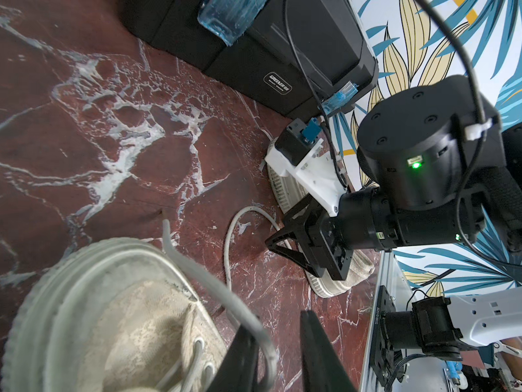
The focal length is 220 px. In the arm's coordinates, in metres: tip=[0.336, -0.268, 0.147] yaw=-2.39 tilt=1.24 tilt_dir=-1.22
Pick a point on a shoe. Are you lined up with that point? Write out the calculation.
Shoe: at (113, 325)
Where the gripper would land, going straight down: (184, 329)
Gap right in the picture ≈ -0.040 m
Gap up in the picture ≈ 0.000 m
Picture right, in the arm's axes = (cos(yaw), sin(yaw)) = (cos(-2.39), sin(-2.39)) = (-0.731, -0.683)
Picture up, in the arm's axes = (-sin(yaw), cos(yaw)) = (0.683, -0.731)
Move = gap right × picture right + gap up × picture up = -0.040 × (-0.731, -0.683) + 0.000 × (0.683, -0.731) = (0.029, 0.027) m
Target = tip + move = (0.336, -0.268) + (0.029, 0.027) = (0.365, -0.241) m
Distance to move = √(0.029² + 0.027²) = 0.040 m
Lined up (within 0.02 m)? 0.040 ≥ 0.02, so no
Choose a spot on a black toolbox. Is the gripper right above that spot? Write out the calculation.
Black toolbox: at (254, 66)
Where the gripper would land, going straight down: (184, 329)
Gap right in the picture ≈ 0.021 m
Gap up in the picture ≈ 0.305 m
Picture right, in the arm's axes = (cos(yaw), sin(yaw)) = (cos(-2.39), sin(-2.39)) = (-0.731, -0.683)
Picture up, in the arm's axes = (-sin(yaw), cos(yaw)) = (0.683, -0.731)
Move = gap right × picture right + gap up × picture up = 0.021 × (-0.731, -0.683) + 0.305 × (0.683, -0.731) = (0.193, -0.237) m
Target = tip + move = (0.336, -0.268) + (0.193, -0.237) = (0.529, -0.505) m
Distance to move = √(0.193² + (-0.237)²) = 0.306 m
Lined up (within 0.02 m)? 0.306 ≥ 0.02, so no
